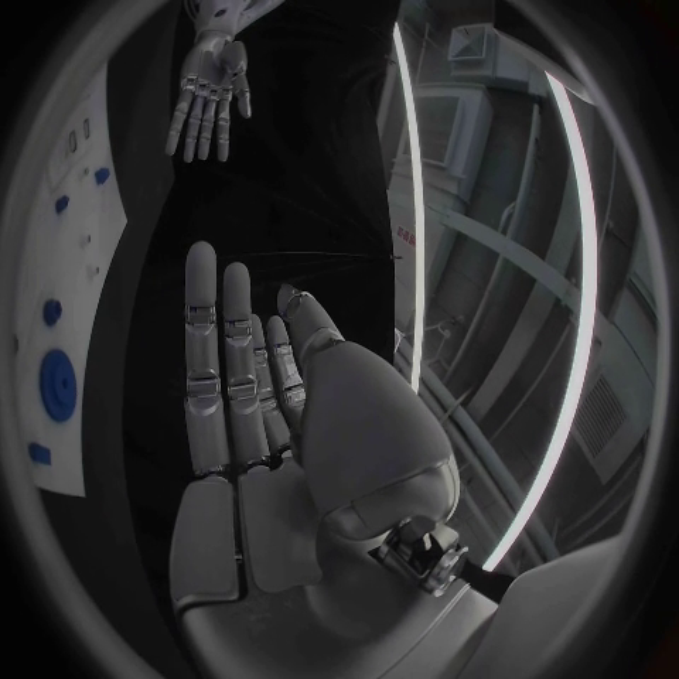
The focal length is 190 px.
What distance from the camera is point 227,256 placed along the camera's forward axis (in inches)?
25.61

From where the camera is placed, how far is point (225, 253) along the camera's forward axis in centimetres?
64.6

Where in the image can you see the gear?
(57, 386)

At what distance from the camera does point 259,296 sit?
0.750 m
